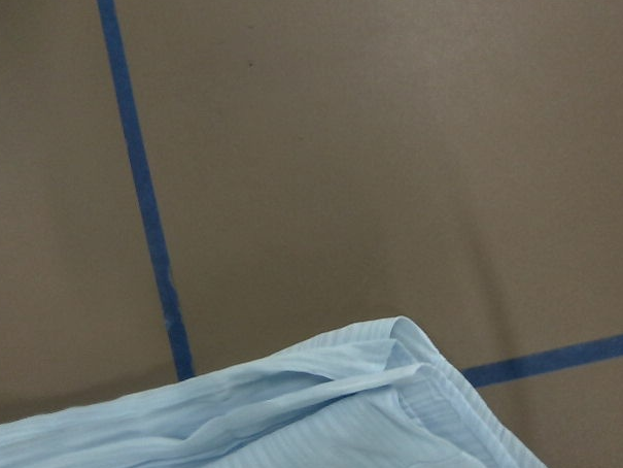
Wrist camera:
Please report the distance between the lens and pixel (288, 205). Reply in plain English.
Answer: Depth: 0.244m.
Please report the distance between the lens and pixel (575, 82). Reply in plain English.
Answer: Depth: 0.231m.
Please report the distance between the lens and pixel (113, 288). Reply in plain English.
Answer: Depth: 0.252m.
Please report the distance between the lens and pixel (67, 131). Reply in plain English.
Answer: Depth: 0.263m.
